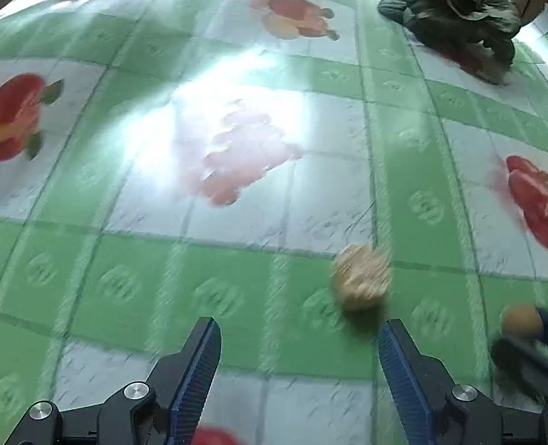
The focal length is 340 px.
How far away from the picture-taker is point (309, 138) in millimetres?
211

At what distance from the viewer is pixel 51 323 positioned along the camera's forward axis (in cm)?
13.7

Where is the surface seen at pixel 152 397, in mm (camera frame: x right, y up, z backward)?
(-31, -43, -73)

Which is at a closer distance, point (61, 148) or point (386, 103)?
point (61, 148)

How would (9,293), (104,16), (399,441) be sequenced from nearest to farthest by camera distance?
(399,441), (9,293), (104,16)

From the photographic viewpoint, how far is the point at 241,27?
11.12 inches

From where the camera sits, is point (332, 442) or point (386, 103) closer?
point (332, 442)

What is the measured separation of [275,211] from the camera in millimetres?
178

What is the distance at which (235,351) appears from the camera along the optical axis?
0.449ft

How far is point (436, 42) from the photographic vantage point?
318 millimetres

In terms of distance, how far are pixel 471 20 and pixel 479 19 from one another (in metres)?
0.013

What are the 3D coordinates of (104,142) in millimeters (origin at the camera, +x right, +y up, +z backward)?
(-112, 54, -203)

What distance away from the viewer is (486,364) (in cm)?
13.3

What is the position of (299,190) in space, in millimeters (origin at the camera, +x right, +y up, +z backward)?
(14, 17, -186)

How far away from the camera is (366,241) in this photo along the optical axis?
17.0cm

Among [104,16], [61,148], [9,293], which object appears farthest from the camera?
[104,16]

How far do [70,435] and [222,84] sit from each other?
0.237 m

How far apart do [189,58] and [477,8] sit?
32.3 cm

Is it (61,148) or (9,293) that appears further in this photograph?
(61,148)

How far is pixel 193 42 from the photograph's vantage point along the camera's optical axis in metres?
0.262

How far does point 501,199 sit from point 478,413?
0.597 feet

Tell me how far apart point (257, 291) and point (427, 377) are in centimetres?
8.9

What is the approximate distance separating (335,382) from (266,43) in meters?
0.273
